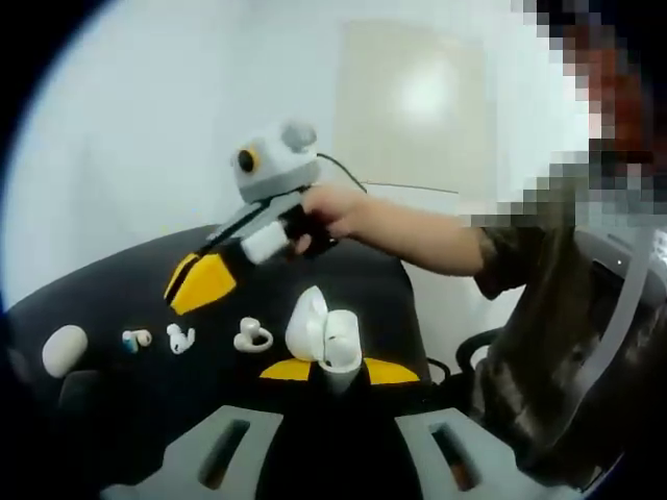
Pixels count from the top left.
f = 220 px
- the spot at pixel column 486, row 274 observed depth: 27.8 cm
- the open charging case at column 325, row 338 camera depth: 9.5 cm
- depth to the spot at pixel column 186, row 122: 55.2 cm
